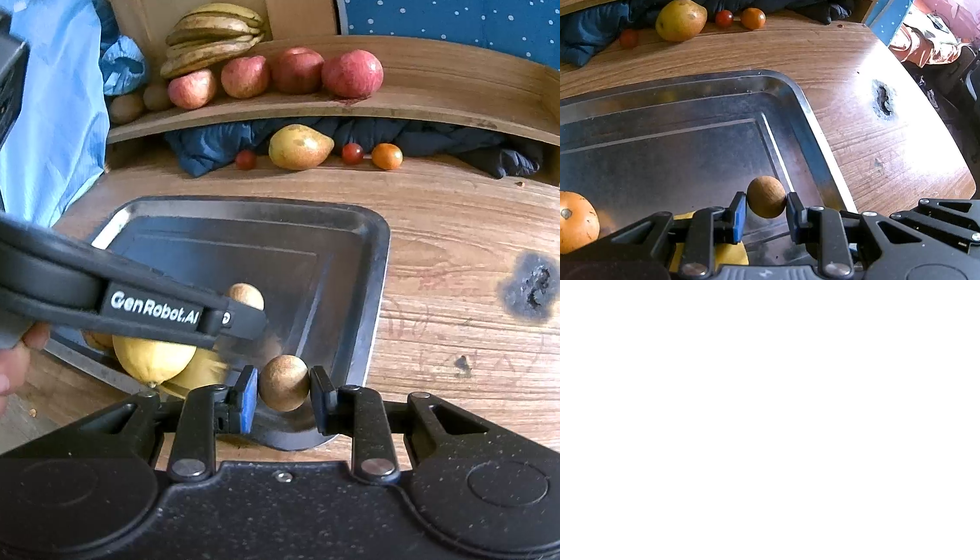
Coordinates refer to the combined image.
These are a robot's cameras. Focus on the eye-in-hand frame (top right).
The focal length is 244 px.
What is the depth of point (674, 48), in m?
0.258
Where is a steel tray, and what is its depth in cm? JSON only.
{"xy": [796, 90], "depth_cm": 24.6}
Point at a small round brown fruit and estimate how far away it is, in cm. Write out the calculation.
Position in the image: (765, 197)
Opposite edges: (766, 175), (766, 218)
Apparent span = 218 − 175 = 43 px
Real span ≈ 2.7 cm
Distance = focal length × real span ÷ apparent span = 244 × 2.7 ÷ 43 = 15.3 cm
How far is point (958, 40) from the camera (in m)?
1.412
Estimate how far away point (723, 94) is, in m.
0.236
